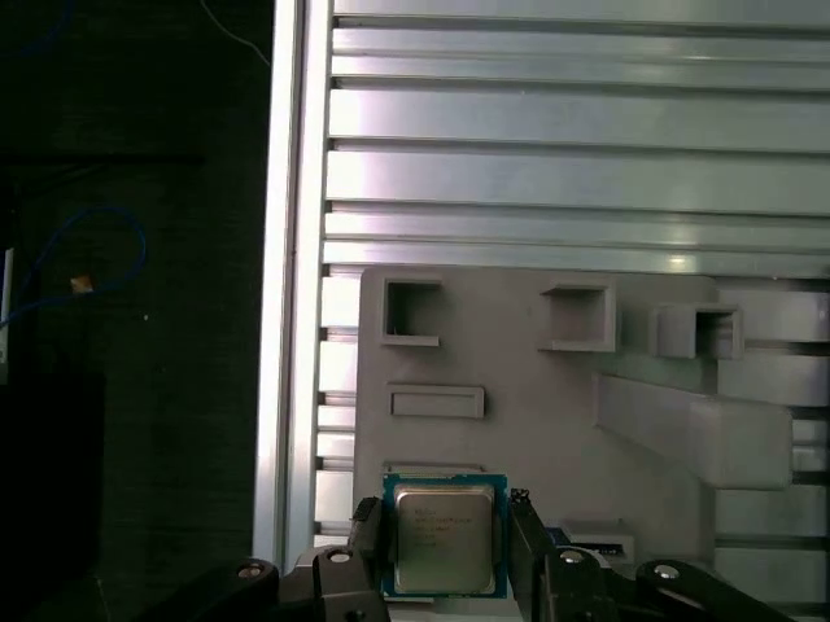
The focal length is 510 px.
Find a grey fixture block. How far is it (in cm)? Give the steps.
Location: (733, 443)
Endpoints: (686, 467), (699, 394)
Size in the image = √((699 − 686)² + (467 − 394)²) = 74 px
Real size ≈ 2.7 cm
Depth = focal length × real size / size in the image = 510 × 2.7 / 74 = 18.6 cm
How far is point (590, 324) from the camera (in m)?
0.292
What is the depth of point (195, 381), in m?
1.161
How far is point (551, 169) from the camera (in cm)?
32.1
